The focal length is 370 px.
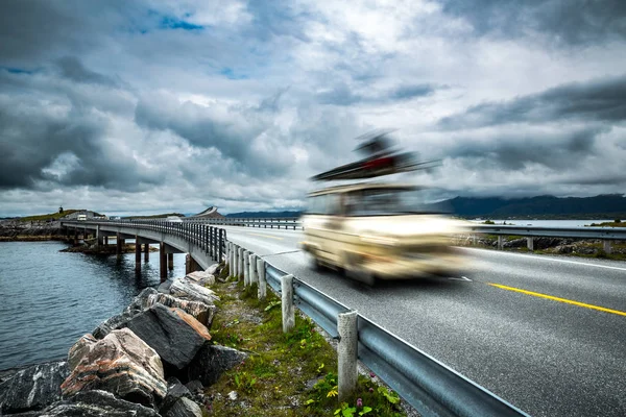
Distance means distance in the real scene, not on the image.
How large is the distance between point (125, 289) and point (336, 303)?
3010 cm

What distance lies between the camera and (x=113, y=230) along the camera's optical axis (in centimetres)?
6141

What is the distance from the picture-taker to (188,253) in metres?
25.0

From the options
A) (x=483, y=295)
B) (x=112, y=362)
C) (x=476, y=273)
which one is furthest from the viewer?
(x=476, y=273)

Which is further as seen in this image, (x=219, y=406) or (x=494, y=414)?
(x=219, y=406)

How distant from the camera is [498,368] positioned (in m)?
3.57

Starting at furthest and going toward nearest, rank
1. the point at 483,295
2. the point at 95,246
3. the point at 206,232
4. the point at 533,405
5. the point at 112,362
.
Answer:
1. the point at 95,246
2. the point at 206,232
3. the point at 483,295
4. the point at 112,362
5. the point at 533,405

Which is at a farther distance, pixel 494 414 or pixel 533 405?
pixel 533 405

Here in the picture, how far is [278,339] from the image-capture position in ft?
17.9

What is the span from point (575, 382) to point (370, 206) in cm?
424

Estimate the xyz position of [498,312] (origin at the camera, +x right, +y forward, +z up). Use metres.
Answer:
(2.69, 5.37, -1.51)

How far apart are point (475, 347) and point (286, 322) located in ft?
8.71

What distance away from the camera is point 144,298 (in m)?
8.23

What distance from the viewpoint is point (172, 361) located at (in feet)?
15.0

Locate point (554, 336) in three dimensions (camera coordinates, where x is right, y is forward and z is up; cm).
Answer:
(284, 435, -151)

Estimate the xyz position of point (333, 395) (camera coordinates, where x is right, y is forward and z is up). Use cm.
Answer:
(19, 344, -175)

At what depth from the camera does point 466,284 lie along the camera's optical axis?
7.21 meters

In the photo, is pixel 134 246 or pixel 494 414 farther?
pixel 134 246

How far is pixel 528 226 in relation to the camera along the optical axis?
12.4 m

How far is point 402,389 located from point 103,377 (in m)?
2.77

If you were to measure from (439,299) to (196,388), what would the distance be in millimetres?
3968

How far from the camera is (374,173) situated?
7.34 m

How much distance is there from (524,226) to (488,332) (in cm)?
946
